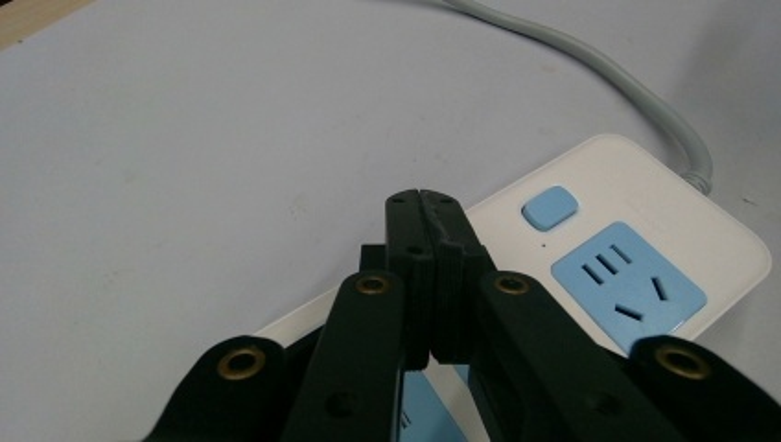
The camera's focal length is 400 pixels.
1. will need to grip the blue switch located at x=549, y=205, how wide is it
1.2 cm
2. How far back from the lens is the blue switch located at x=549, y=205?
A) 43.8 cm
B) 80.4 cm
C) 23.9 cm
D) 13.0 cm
D
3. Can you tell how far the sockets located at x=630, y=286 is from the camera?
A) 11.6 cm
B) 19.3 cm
A
